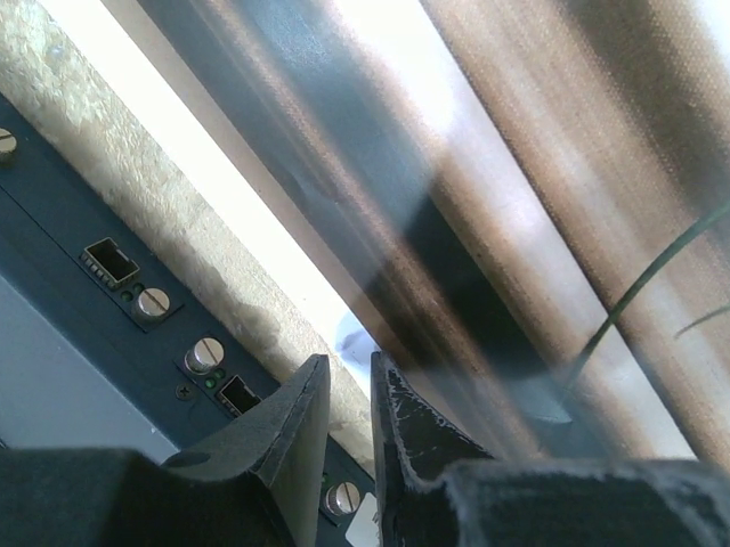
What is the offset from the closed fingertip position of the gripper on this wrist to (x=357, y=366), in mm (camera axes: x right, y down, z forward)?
(1, 2, 2)

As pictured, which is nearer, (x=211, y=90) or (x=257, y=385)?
(x=211, y=90)

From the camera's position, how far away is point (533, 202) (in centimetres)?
10.3

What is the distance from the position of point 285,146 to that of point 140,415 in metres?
0.09

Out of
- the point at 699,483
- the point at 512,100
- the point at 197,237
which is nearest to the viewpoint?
the point at 699,483

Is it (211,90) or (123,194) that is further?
(123,194)

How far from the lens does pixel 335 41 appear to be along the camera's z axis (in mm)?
106

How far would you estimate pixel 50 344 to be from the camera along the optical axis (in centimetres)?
15.0

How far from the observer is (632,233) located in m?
0.10

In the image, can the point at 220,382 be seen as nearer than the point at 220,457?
No

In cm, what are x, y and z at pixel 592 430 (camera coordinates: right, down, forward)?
(5.9, 4.1, 12.5)

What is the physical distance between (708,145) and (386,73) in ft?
0.21

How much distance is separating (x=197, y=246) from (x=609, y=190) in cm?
12.6

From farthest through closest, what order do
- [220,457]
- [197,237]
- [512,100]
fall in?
[197,237] > [512,100] > [220,457]

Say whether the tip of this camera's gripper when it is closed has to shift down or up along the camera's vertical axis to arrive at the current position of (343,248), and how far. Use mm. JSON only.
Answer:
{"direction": "up", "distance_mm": 33}

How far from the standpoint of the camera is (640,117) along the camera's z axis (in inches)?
3.44

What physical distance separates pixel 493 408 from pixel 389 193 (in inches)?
2.62

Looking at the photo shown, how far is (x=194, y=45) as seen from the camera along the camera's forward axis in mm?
121

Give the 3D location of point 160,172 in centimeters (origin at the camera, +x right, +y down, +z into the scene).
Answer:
(-6.5, -3.2, 15.7)

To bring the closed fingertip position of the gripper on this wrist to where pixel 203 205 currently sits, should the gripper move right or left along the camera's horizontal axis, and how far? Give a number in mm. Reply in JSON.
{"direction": "left", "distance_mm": 47}

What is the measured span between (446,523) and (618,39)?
8.6 cm

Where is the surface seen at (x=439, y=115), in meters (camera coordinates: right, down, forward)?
(0.016, -0.033, 0.103)

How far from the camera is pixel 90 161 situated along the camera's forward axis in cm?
16.9

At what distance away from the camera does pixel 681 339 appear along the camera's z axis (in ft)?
0.34

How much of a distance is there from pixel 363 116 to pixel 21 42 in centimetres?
12.3

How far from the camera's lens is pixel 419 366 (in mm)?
139

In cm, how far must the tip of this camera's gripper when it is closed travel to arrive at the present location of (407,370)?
1.7
